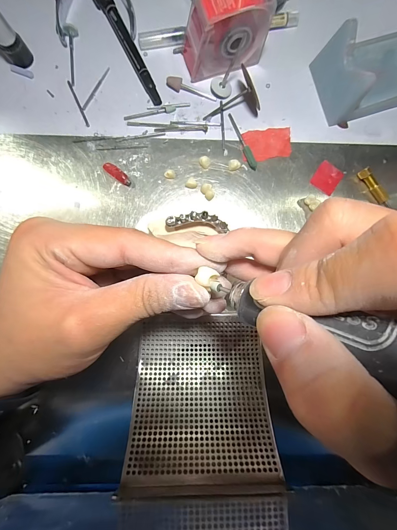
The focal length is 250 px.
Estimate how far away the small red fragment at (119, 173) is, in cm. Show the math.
Endpoints: (104, 164), (131, 185)
Real size ≈ 2.9 cm
Size in pixels = sqrt((131 - 104)^2 + (185 - 164)^2) = 34 px
Distance = focal length * real size / size in pixels = 250 * 2.9 / 34 = 21.3 cm
